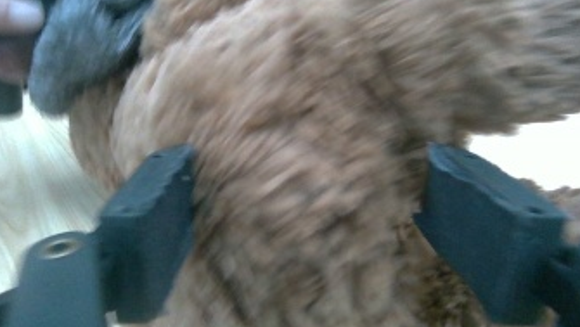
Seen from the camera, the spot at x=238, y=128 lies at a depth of 92 millimeters.
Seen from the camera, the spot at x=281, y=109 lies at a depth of 92 millimeters.
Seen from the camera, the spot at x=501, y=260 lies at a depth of 73 millimeters.
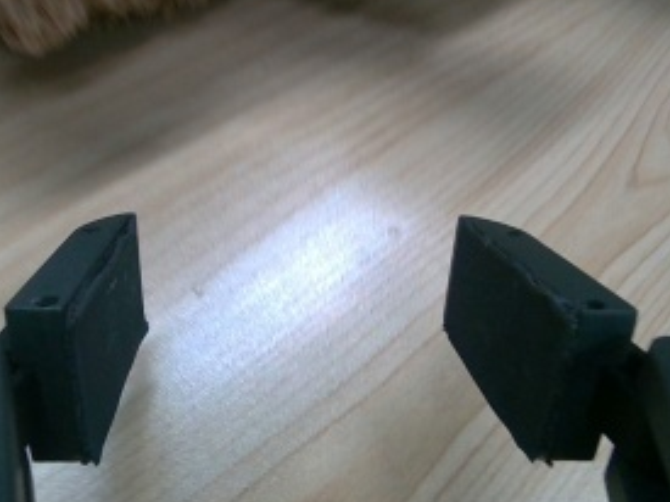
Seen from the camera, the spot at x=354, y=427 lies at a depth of 118 millimeters.
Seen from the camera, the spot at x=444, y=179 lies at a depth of 164 millimeters.
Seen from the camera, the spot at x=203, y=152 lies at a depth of 150 millimeters.
